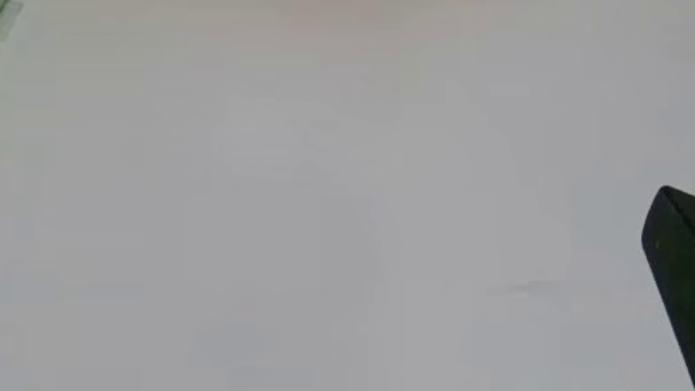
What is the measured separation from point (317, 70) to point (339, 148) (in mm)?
52

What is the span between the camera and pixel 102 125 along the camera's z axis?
29.3 cm

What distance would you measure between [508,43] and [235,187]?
17.9 centimetres

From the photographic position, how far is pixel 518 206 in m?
0.314

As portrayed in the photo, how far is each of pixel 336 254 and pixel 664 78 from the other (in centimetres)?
21.9

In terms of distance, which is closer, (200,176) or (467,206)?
(200,176)

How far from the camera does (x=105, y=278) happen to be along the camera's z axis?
239 millimetres

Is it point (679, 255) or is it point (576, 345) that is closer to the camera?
point (679, 255)

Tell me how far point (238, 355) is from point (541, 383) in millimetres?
86

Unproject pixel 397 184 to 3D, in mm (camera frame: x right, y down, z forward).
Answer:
(16, -3, 307)

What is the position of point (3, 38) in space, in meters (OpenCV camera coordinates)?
(-0.130, -0.060, 0.320)

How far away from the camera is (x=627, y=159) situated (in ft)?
1.166

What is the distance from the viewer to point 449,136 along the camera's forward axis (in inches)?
13.31

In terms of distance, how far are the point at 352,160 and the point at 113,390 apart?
131 mm

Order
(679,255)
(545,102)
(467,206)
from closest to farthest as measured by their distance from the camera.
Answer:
(679,255) < (467,206) < (545,102)

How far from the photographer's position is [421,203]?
0.990 feet

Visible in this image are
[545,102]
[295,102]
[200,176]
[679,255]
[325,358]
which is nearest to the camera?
[679,255]

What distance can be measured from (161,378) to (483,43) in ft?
0.801

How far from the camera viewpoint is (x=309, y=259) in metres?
0.266

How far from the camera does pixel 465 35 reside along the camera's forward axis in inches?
16.11

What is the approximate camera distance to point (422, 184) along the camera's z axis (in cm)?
31.1

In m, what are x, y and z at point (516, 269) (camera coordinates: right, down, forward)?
(0.053, 0.024, 0.287)

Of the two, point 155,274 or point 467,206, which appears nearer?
point 155,274
